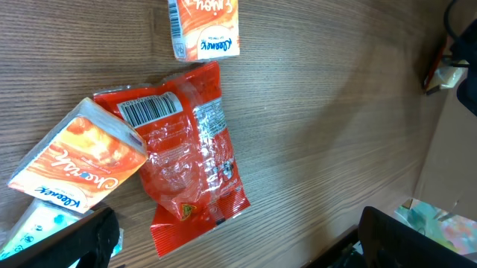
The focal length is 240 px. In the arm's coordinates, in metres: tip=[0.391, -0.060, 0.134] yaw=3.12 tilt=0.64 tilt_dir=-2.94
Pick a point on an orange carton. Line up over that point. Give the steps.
Orange carton: pixel (88, 155)
Where the gripper would land: (148, 138)
Gap right in the image: about -0.041 m
Gap up in the image: about 0.000 m
Image right, in the arm's axes = (cos(yaw), sin(yaw)) = (cos(3.12), sin(3.12)) = (-1.000, 0.022)
Image up, in the arm's axes = (-sin(yaw), cos(yaw)) = (-0.022, -1.000)
Move = gap right * image right + gap up * image up = -0.041 * (-1.000, 0.022) + 0.000 * (-0.022, -1.000) = (0.041, -0.001) m
Target = tip + move = (0.391, -0.060) + (0.041, -0.001) = (0.432, -0.061) m
Distance to move = sqrt(0.041^2 + (-0.001)^2) = 0.041 m
Lined up to begin with (within 0.02 m)? 0.041 >= 0.02, so no
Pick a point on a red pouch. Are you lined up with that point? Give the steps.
Red pouch: pixel (173, 112)
Where the gripper would land: (148, 138)
Gap right in the image: about 0.022 m
Gap up in the image: about 0.018 m
Image right, in the arm's axes = (cos(yaw), sin(yaw)) = (cos(3.12), sin(3.12)) = (-1.000, 0.022)
Image up, in the arm's axes = (-sin(yaw), cos(yaw)) = (-0.022, -1.000)
Move = gap right * image right + gap up * image up = 0.022 * (-1.000, 0.022) + 0.018 * (-0.022, -1.000) = (-0.022, -0.018) m
Target = tip + move = (0.391, -0.060) + (-0.022, -0.018) = (0.369, -0.078) m
Distance to move = sqrt((-0.022)^2 + (-0.018)^2) = 0.028 m
Lined up (within 0.02 m)? 0.028 >= 0.02, so no
